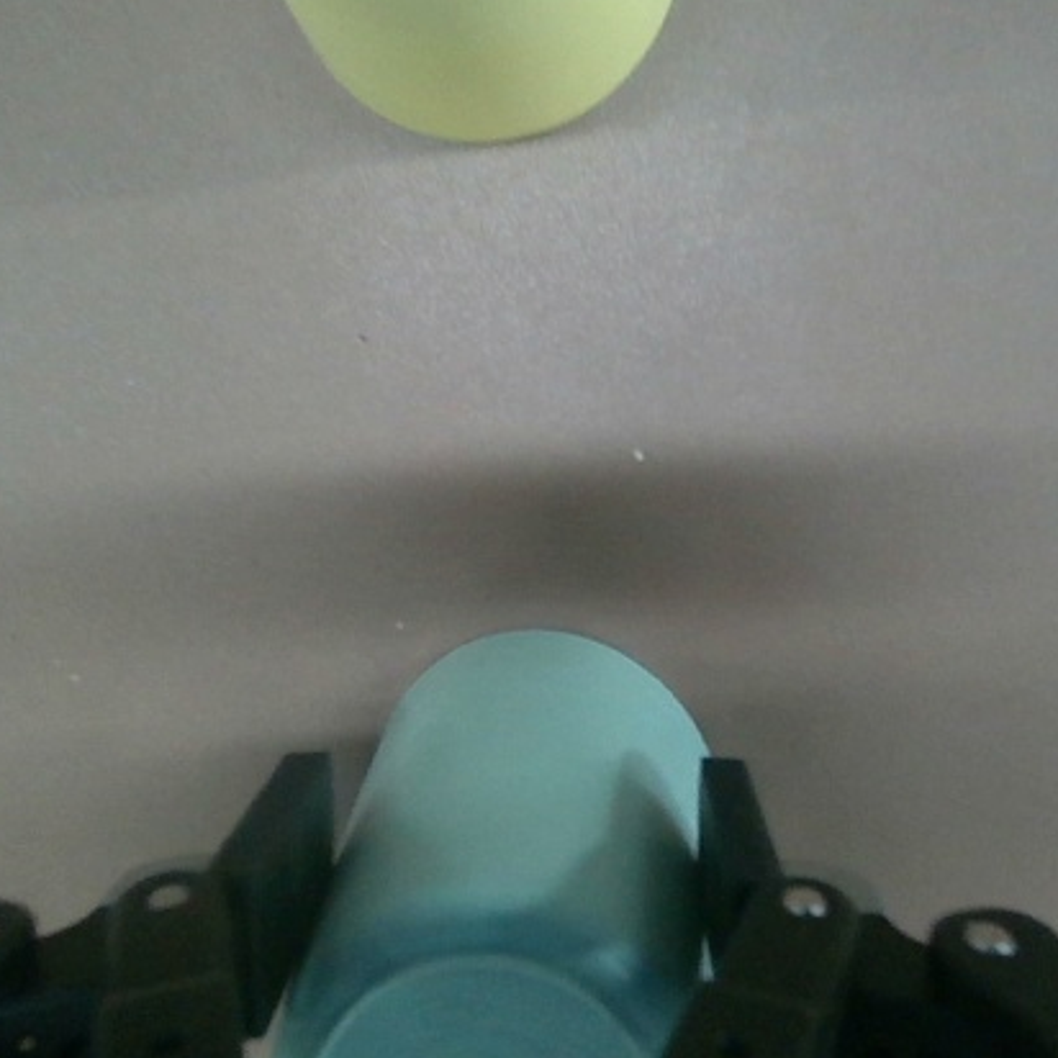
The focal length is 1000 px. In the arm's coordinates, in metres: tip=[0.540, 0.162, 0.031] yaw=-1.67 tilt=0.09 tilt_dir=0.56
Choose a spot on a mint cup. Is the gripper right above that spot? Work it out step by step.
Mint cup: at (514, 905)
Where the gripper would land: (521, 809)
Error right in the image ≈ 0.004 m
Error up in the image ≈ 0.006 m, after correcting for the viewing angle (in raw pixels, the point is below the landing spot)
Image right, in the arm's axes = (cos(yaw), sin(yaw)) = (cos(-1.67), sin(-1.67)) = (-0.099, -0.995)
Image up, in the arm's axes = (-sin(yaw), cos(yaw)) = (0.995, -0.099)
Move = error right × image right + error up × image up = 0.004 × (-0.099, -0.995) + 0.006 × (0.995, -0.099) = (0.006, -0.005) m
New position = tip + move = (0.540, 0.162) + (0.006, -0.005) = (0.546, 0.157) m
Distance to move = √(0.006² + (-0.005)²) = 0.008 m
Lined up (within 0.02 m)? 0.008 < 0.02, so yes
